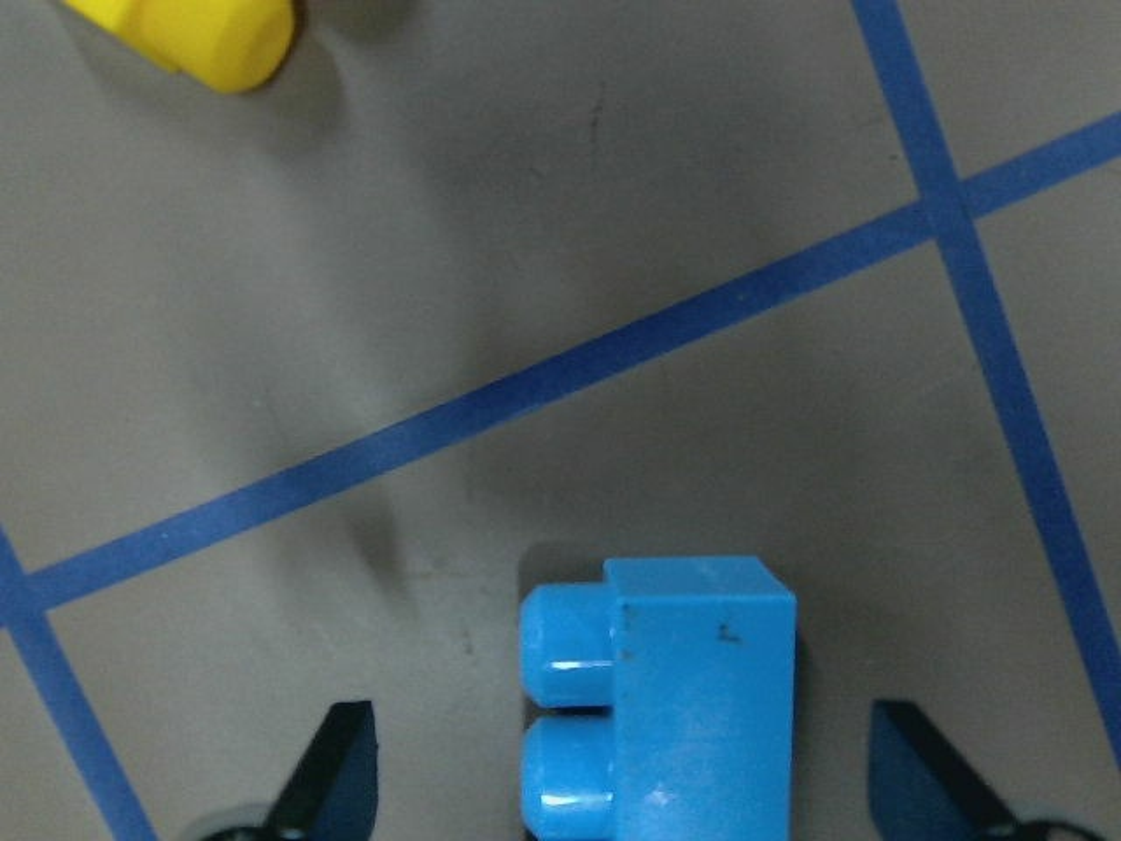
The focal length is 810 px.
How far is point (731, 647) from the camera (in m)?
0.17
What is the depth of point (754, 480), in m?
0.20
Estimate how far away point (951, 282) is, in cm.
19.4
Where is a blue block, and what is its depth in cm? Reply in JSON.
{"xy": [678, 643], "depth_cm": 16.9}
